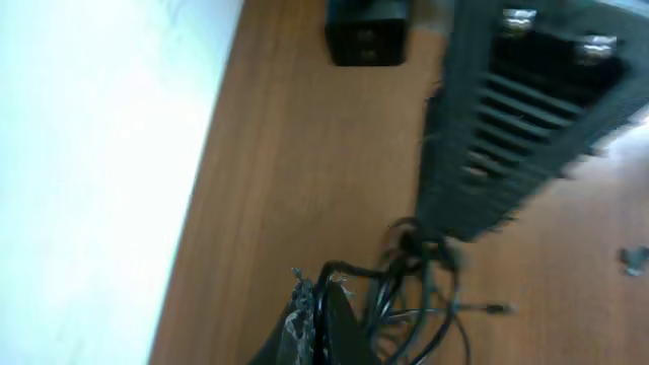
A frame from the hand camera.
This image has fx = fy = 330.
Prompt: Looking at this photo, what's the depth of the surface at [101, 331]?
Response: 43.7 cm

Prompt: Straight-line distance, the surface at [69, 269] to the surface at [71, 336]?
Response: 8.4 cm

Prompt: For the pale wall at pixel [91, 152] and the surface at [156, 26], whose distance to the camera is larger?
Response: the surface at [156, 26]

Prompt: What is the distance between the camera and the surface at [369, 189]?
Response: 46.7 cm

